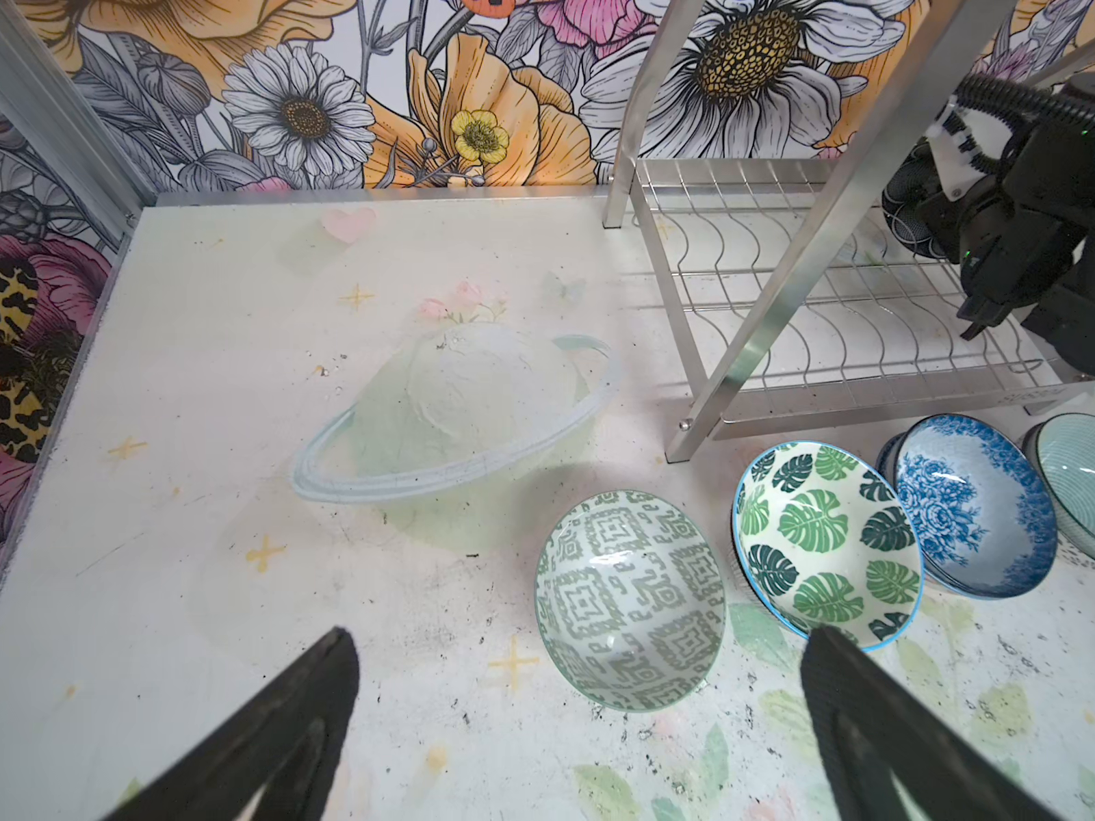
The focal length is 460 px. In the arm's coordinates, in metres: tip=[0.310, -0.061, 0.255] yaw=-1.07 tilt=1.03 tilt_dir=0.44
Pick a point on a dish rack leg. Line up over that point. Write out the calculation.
Dish rack leg: pixel (958, 27)
Going straight down, the gripper lands at: (541, 692)
Offset right in the image: about 0.108 m
Offset up in the image: about 0.152 m
Image right, in the arm's axes = (cos(yaw), sin(yaw)) = (cos(-1.07), sin(-1.07)) = (0.480, -0.877)
Image up, in the arm's axes = (-sin(yaw), cos(yaw)) = (0.877, 0.480)
Move = offset right * image right + offset up * image up = 0.108 * (0.480, -0.877) + 0.152 * (0.877, 0.480) = (0.185, -0.022) m
Goal = tip + move = (0.310, -0.061) + (0.185, -0.022) = (0.495, -0.083) m
Distance to move = sqrt(0.185^2 + (-0.022)^2) = 0.186 m
Already lined up (within 0.02 m)? 0.186 >= 0.02, so no
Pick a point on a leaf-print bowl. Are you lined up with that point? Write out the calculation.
Leaf-print bowl: pixel (821, 528)
Going straight down, the gripper lands at: (541, 692)
Offset right in the image: about 0.203 m
Offset up in the image: about 0.095 m
Image right, in the arm's axes = (cos(yaw), sin(yaw)) = (cos(-1.07), sin(-1.07)) = (0.480, -0.877)
Image up, in the arm's axes = (-sin(yaw), cos(yaw)) = (0.877, 0.480)
Move = offset right * image right + offset up * image up = 0.203 * (0.480, -0.877) + 0.095 * (0.877, 0.480) = (0.181, -0.132) m
Goal = tip + move = (0.310, -0.061) + (0.181, -0.132) = (0.491, -0.193) m
Distance to move = sqrt(0.181^2 + (-0.132)^2) = 0.224 m
Lined up (within 0.02 m)? 0.224 >= 0.02, so no
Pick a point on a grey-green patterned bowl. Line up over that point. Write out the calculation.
Grey-green patterned bowl: pixel (629, 583)
Going straight down, the gripper lands at: (541, 692)
Offset right in the image: about 0.060 m
Offset up in the image: about 0.062 m
Image right, in the arm's axes = (cos(yaw), sin(yaw)) = (cos(-1.07), sin(-1.07)) = (0.480, -0.877)
Image up, in the arm's axes = (-sin(yaw), cos(yaw)) = (0.877, 0.480)
Move = offset right * image right + offset up * image up = 0.060 * (0.480, -0.877) + 0.062 * (0.877, 0.480) = (0.083, -0.023) m
Goal = tip + move = (0.310, -0.061) + (0.083, -0.023) = (0.393, -0.084) m
Distance to move = sqrt(0.083^2 + (-0.023)^2) = 0.086 m
Already lined up (within 0.02 m)? 0.086 >= 0.02, so no
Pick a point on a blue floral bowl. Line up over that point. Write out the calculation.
Blue floral bowl: pixel (972, 491)
Going straight down, the gripper lands at: (541, 692)
Offset right in the image: about 0.333 m
Offset up in the image: about 0.123 m
Image right, in the arm's axes = (cos(yaw), sin(yaw)) = (cos(-1.07), sin(-1.07)) = (0.480, -0.877)
Image up, in the arm's axes = (-sin(yaw), cos(yaw)) = (0.877, 0.480)
Move = offset right * image right + offset up * image up = 0.333 * (0.480, -0.877) + 0.123 * (0.877, 0.480) = (0.268, -0.233) m
Goal = tip + move = (0.310, -0.061) + (0.268, -0.233) = (0.578, -0.294) m
Distance to move = sqrt(0.268^2 + (-0.233)^2) = 0.355 m
Already lined up (within 0.02 m)? 0.355 >= 0.02, so no
